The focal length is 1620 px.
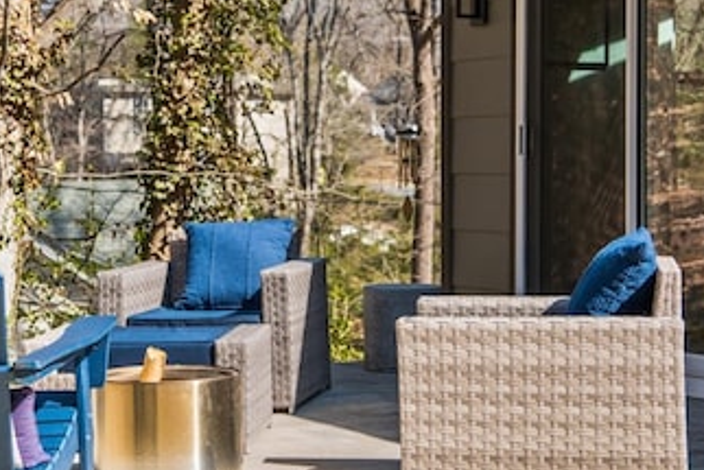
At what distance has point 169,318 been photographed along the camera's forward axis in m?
6.55

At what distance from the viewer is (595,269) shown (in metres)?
4.71

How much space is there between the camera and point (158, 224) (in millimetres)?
10615

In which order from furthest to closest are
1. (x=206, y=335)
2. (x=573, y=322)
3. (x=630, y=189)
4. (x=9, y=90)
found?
(x=9, y=90)
(x=630, y=189)
(x=206, y=335)
(x=573, y=322)

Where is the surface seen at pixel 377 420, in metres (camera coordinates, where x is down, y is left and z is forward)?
(0.72, -0.10, 6.31)

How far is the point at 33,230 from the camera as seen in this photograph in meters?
10.4

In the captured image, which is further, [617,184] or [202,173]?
[202,173]

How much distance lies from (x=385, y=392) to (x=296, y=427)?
3.50 ft

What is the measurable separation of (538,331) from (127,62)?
45.7 ft

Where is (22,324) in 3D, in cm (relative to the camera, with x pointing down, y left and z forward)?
(61, 222, 1080)

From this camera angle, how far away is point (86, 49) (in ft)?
51.1

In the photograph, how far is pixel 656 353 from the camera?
447cm

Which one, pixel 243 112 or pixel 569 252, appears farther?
pixel 243 112

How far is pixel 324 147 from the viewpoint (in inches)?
778

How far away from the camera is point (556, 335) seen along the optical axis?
4485mm

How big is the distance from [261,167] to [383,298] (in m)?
4.13

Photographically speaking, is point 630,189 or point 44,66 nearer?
point 630,189

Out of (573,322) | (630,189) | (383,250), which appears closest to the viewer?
(573,322)

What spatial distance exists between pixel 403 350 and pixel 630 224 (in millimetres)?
2875

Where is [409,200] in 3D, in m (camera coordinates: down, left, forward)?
(-0.32, -0.53, 14.88)

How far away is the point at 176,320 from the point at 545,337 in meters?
2.39

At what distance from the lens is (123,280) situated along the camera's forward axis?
661 cm

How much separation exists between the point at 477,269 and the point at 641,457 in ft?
12.0
